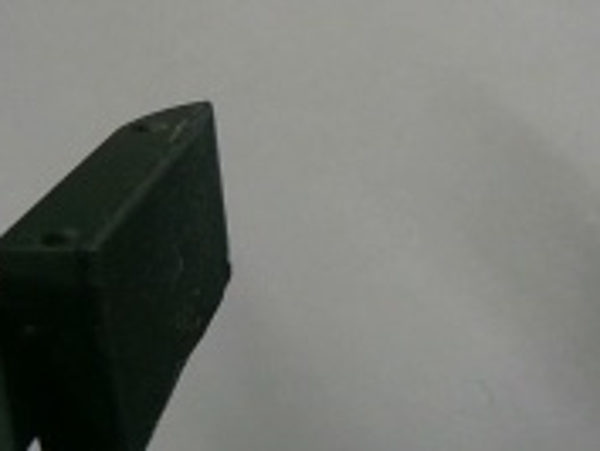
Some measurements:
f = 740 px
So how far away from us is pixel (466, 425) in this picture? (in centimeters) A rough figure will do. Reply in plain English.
Seen from the camera, pixel (466, 425) lies at a depth of 14 centimeters.
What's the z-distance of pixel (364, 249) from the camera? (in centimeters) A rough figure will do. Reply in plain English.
The range from the camera to pixel (364, 249) is 16 centimeters.
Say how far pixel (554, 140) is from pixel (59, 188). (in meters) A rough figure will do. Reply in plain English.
Straight-line distance, pixel (554, 140) to pixel (59, 188): 0.11 meters.
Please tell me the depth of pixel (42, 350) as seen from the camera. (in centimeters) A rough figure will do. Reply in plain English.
Measured from the camera, pixel (42, 350) is 8 centimeters away.
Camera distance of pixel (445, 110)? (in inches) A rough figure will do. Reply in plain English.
The distance between the lens and pixel (445, 110) is 7 inches.
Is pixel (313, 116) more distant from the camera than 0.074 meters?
Yes.
